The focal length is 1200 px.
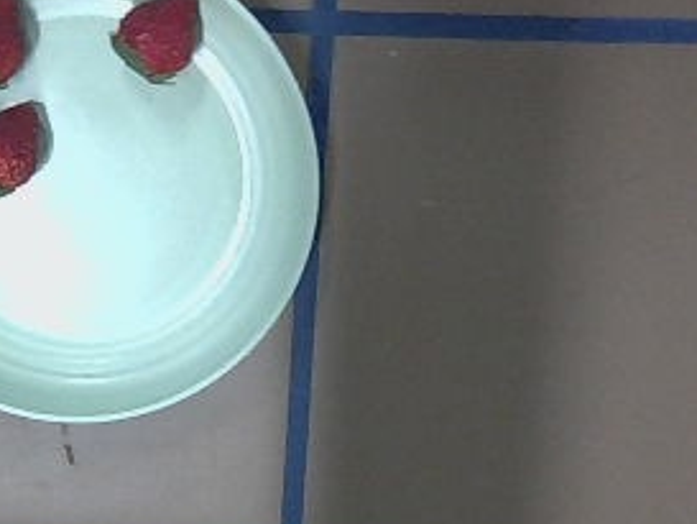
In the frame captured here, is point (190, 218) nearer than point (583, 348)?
Yes

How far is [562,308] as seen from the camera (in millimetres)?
518

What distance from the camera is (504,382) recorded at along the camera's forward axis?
0.524m

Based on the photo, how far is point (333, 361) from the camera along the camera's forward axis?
0.515 m

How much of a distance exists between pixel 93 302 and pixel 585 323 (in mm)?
209

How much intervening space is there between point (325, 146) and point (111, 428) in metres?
0.154

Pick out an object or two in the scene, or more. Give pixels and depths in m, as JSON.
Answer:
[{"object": "plate", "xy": [123, 277], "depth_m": 0.493}]

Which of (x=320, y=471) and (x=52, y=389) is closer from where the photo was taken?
(x=52, y=389)

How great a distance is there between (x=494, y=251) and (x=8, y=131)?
20.5cm

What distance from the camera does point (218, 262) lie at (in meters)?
0.493

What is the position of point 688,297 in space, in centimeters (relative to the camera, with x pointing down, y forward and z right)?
(1.5, 52.2, 14.2)

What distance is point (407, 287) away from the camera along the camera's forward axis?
0.510 m

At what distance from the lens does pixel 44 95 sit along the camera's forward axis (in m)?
0.473

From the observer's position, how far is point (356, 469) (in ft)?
1.732

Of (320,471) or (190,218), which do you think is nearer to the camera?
(190,218)

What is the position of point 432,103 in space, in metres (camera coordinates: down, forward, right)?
(-0.064, 0.494, 0.034)

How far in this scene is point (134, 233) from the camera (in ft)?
1.604

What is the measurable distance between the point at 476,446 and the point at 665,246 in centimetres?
11.6
